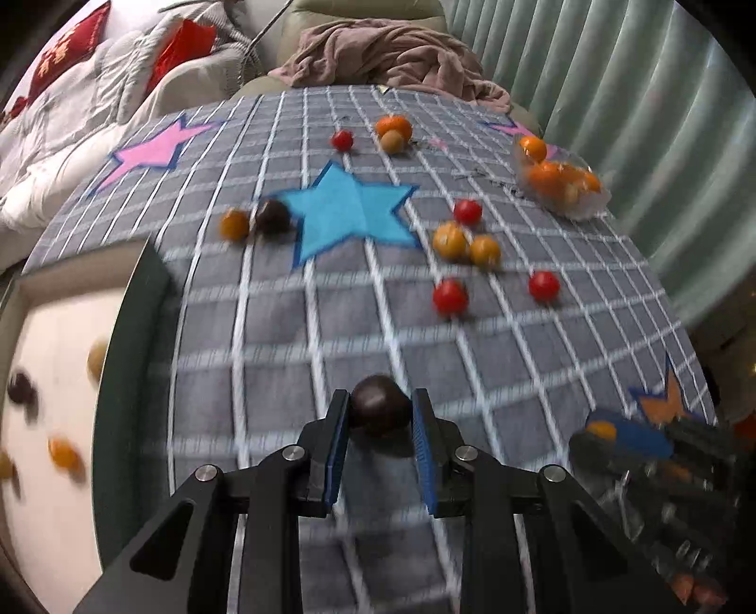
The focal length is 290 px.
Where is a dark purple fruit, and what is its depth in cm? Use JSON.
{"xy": [382, 408], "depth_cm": 11.0}
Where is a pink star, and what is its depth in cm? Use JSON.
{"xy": [158, 152], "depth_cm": 24.7}
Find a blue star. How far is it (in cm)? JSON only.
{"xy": [339, 208], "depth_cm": 20.2}
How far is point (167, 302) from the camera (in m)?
0.142
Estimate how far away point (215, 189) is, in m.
0.204
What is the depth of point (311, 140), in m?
0.265
